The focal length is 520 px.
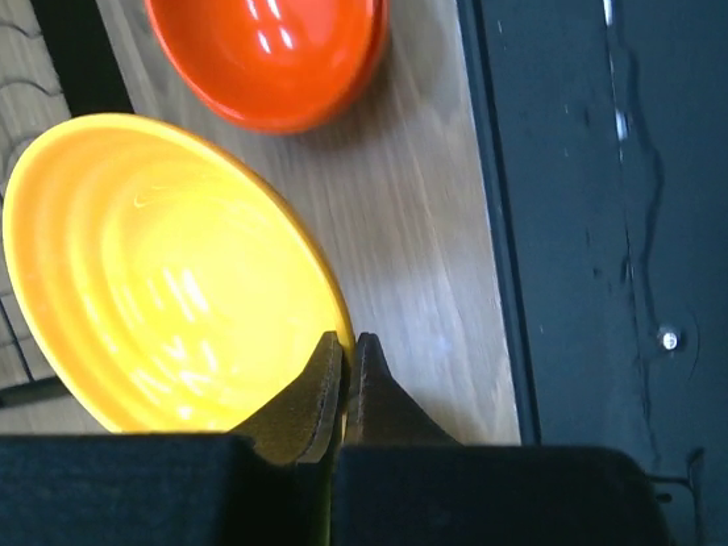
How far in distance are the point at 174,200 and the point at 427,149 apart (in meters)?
0.168

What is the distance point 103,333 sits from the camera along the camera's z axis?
0.185 metres

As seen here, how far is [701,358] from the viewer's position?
0.903 ft

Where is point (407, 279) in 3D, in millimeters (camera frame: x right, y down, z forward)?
(26, 4, 311)

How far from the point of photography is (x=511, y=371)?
0.306 m

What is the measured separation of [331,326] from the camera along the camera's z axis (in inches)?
5.80

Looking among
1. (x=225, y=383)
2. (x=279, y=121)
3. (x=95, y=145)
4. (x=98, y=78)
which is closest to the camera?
(x=95, y=145)

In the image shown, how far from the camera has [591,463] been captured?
32 mm

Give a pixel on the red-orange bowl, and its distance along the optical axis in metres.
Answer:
[266, 29], 0.271 metres

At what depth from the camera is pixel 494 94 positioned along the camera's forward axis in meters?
0.277

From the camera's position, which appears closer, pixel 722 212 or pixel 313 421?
pixel 313 421

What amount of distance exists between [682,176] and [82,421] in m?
0.440

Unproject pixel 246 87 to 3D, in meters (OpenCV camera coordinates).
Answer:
(-0.061, -0.096, 0.268)

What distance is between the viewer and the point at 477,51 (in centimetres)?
27.5

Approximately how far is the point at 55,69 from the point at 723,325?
1.424 ft

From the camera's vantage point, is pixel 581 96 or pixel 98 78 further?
pixel 98 78

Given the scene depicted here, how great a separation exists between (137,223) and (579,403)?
10.09 inches

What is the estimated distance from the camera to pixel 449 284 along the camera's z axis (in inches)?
12.01
